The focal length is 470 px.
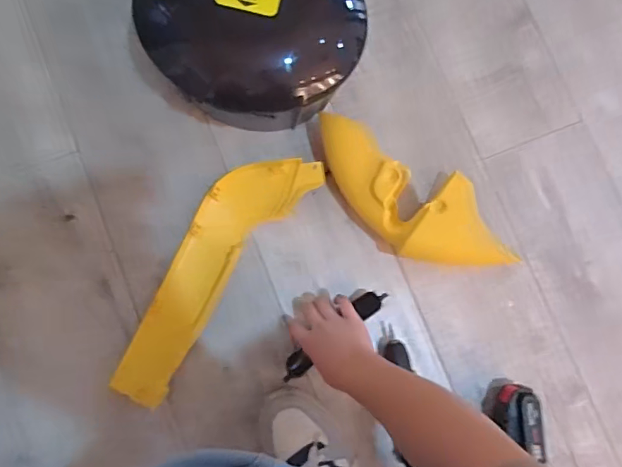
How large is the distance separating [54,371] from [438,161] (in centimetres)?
65.7

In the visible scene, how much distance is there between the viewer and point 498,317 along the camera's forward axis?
2.437ft

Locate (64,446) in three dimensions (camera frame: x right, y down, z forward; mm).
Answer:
(-340, 294, 653)

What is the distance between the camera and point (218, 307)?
69.4cm

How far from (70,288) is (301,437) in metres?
0.393

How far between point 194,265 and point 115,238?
13.1cm

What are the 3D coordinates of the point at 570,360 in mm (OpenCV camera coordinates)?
(412, 202, 749)

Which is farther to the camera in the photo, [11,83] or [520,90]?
[520,90]

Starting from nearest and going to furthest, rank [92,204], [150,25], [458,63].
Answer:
[150,25], [92,204], [458,63]

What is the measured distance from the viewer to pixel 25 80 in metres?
0.729

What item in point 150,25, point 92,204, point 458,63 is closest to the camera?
point 150,25

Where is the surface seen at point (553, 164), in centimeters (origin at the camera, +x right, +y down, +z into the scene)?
(40.5, -11.6, 79.1)

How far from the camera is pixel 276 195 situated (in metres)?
0.715

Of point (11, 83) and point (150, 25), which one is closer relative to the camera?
point (150, 25)

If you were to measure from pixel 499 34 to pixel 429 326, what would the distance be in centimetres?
51.0

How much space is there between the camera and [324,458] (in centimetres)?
62.9

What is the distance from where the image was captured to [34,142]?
28.42 inches

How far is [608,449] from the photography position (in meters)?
0.728

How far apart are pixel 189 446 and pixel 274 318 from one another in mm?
211

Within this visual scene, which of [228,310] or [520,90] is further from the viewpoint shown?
[520,90]

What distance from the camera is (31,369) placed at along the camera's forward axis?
2.144ft

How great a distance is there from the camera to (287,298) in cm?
71.4

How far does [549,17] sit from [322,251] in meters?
0.569
